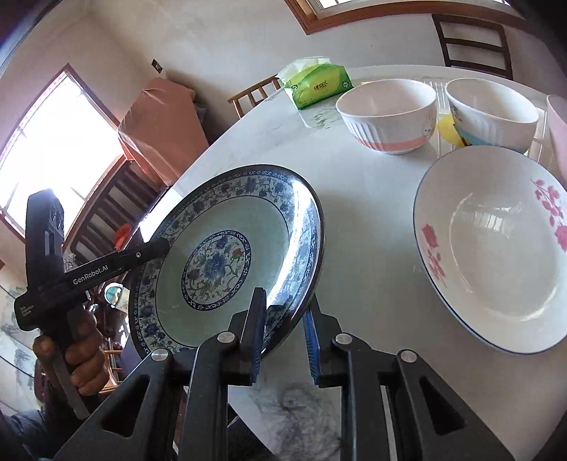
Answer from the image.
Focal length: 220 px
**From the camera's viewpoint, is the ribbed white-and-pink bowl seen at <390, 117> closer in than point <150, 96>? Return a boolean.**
true

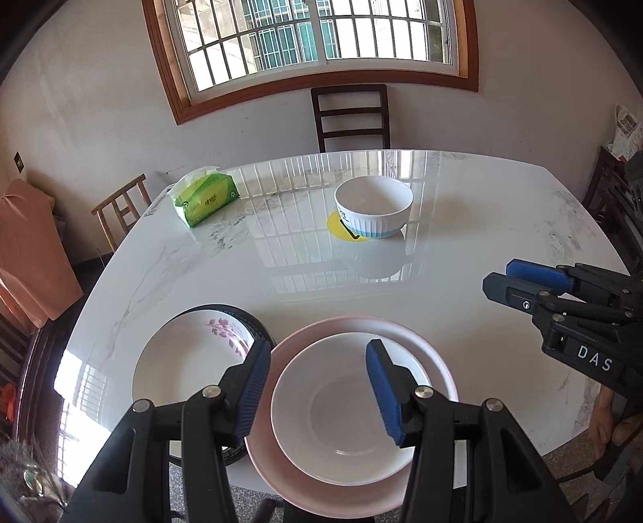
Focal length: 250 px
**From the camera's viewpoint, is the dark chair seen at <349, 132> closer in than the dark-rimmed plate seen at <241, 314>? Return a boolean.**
false

